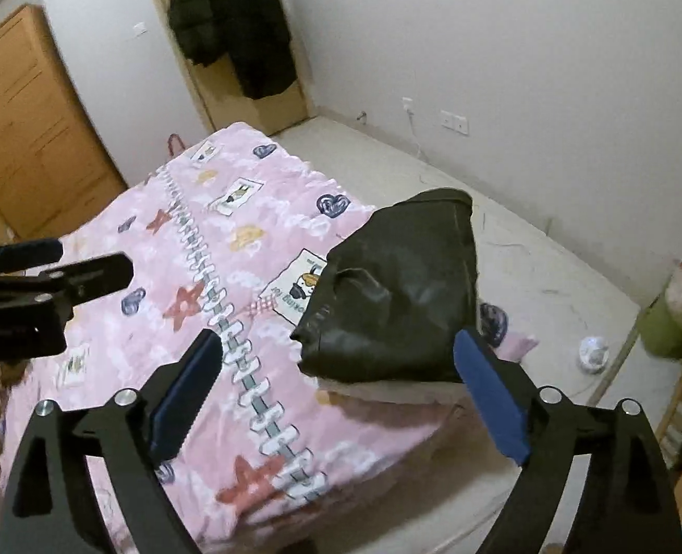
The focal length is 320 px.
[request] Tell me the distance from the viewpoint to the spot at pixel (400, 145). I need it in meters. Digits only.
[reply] 1.93
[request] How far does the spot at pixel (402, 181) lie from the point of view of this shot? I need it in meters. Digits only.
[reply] 1.75
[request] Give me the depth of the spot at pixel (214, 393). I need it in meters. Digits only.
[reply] 0.64
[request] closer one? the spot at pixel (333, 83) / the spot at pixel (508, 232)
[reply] spot at pixel (508, 232)
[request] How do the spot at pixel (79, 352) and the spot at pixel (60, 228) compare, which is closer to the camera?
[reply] spot at pixel (79, 352)
